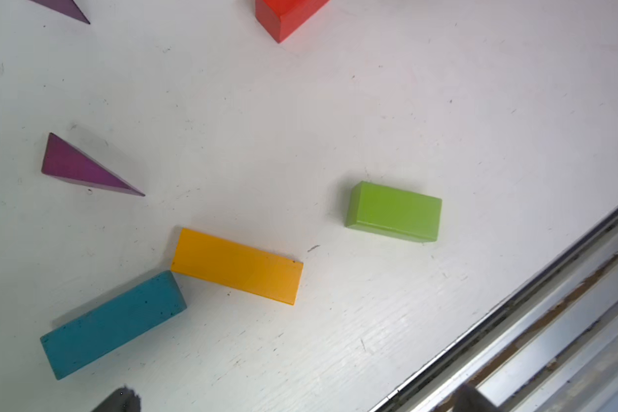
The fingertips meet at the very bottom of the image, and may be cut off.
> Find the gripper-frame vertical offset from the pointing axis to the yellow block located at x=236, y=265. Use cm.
Down by 4.7 centimetres.
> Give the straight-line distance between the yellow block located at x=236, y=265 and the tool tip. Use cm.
14.7 centimetres.
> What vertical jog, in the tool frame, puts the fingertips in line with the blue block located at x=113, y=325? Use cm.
Down by 7.4 centimetres.
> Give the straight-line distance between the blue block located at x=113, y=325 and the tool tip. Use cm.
17.9 centimetres.
